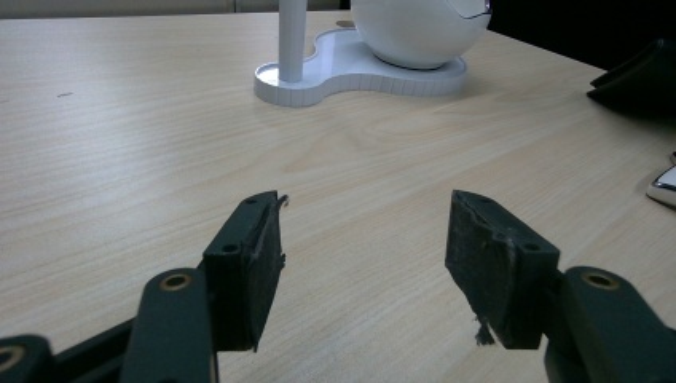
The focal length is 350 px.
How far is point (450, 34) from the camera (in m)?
0.30
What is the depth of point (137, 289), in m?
0.13
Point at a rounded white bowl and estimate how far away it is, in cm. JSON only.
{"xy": [418, 32], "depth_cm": 29.6}
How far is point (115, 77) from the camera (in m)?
0.27
